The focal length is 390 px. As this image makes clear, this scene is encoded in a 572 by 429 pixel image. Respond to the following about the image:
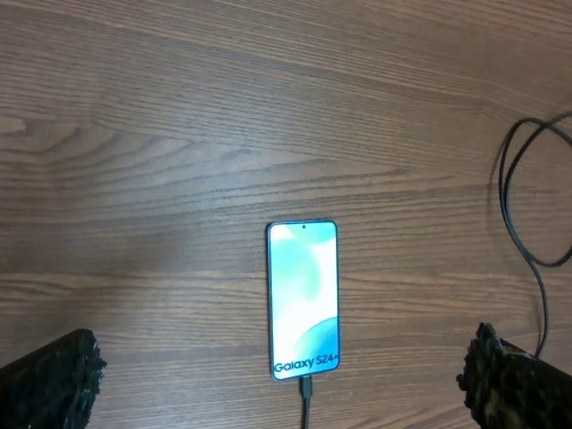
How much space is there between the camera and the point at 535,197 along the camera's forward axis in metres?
0.52

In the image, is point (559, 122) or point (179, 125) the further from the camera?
point (559, 122)

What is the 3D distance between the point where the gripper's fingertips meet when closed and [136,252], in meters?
0.28

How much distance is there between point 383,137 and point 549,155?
27.7 centimetres

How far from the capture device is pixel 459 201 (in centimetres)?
47.4

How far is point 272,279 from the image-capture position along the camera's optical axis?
381mm

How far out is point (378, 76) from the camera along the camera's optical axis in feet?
1.41

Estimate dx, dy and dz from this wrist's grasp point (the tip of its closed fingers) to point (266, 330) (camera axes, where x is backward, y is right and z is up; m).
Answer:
(-0.293, -0.019, -0.082)

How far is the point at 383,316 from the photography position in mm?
438

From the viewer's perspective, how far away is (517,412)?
0.08 m

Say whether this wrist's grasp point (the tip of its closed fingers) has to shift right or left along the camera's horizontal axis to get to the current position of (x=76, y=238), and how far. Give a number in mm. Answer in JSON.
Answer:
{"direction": "left", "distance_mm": 176}

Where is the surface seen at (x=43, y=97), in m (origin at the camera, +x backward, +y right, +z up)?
(-0.315, -0.198, 0.096)

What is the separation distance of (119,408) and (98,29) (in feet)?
1.08

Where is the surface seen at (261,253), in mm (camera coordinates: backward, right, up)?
(-384, -24, -38)

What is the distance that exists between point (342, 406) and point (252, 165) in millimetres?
280

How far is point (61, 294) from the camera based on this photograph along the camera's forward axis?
323 mm

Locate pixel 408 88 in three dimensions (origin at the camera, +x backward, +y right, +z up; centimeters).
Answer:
(-44.4, 14.1, 14.5)

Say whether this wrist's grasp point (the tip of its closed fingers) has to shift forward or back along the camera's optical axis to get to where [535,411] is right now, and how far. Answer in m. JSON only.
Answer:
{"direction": "back", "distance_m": 0.021}

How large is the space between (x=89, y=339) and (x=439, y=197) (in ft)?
1.44

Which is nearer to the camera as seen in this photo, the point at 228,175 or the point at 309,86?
the point at 228,175

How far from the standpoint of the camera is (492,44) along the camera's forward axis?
48.9cm

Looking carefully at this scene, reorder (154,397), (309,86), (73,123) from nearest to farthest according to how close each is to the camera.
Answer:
(73,123) → (154,397) → (309,86)

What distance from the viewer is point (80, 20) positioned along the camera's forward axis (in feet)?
1.06

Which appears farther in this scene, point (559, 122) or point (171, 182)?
point (559, 122)

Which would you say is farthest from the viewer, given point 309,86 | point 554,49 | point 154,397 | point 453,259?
point 554,49

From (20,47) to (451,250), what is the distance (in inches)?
18.88

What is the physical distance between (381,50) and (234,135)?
19.9 cm
